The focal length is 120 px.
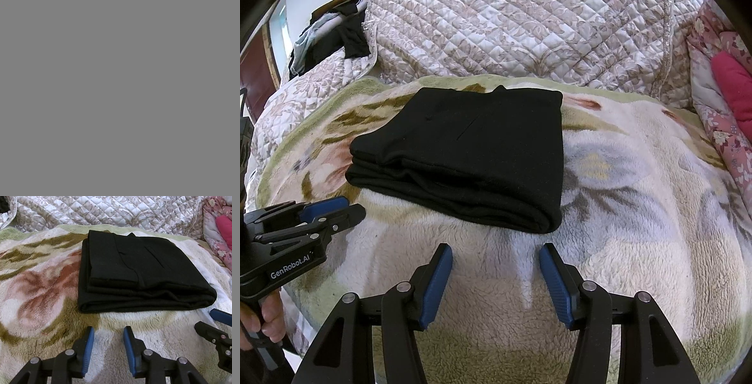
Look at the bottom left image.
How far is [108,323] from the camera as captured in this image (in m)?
0.128

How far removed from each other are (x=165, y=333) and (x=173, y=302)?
4.1 centimetres

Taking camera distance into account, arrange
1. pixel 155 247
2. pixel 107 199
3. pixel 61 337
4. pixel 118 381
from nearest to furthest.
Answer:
pixel 118 381 → pixel 61 337 → pixel 155 247 → pixel 107 199

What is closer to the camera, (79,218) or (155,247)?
(155,247)

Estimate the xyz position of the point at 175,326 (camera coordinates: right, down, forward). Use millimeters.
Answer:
(75, 43, 131)

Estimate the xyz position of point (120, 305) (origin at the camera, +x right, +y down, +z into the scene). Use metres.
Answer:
(0.005, 0.017, 0.132)

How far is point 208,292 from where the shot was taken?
139mm

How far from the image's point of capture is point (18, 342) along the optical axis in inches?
3.70

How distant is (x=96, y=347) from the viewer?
0.349 ft

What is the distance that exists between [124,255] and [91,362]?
0.156m

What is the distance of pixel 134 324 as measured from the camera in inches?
5.12

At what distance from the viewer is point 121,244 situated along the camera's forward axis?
20.9 cm

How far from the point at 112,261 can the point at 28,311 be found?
5.41 inches

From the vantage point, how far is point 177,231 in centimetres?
44.3

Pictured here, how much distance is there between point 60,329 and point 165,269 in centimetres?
16.5

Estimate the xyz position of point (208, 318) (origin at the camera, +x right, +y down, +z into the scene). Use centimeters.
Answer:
(15.1, 4.3, 14.6)

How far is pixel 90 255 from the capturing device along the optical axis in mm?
159

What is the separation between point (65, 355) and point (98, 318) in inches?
2.64

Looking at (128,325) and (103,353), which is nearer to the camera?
(103,353)

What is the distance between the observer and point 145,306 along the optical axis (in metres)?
0.139

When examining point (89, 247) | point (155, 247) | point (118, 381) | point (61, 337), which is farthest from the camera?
point (155, 247)
